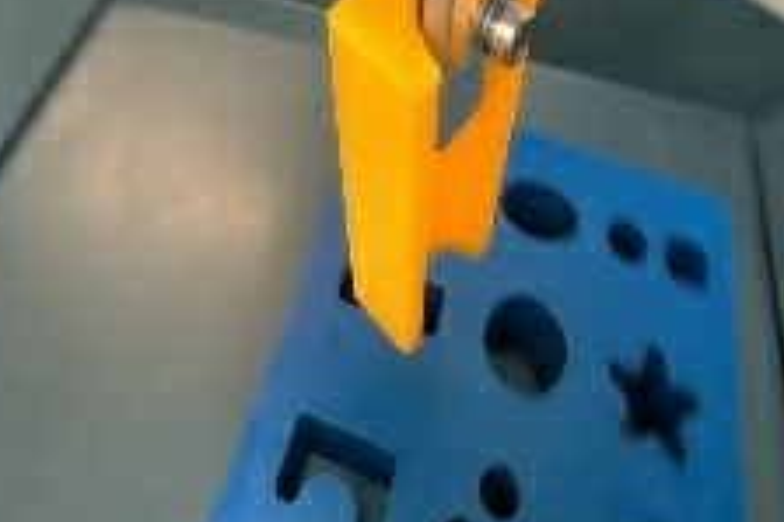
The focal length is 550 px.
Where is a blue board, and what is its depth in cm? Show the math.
Position in the image: (558, 460)
Endpoints: (264, 388), (736, 388)
Size in the image = 736 - 264 = 472 px
Physical size: about 23.9 cm
Depth = focal length * physical size / size in the image = 550 * 23.9 / 472 = 27.8 cm
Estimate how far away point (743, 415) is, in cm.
32.1
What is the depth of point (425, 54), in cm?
12.1
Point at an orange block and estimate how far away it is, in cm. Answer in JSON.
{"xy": [411, 201], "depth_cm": 13.9}
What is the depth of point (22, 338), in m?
0.333
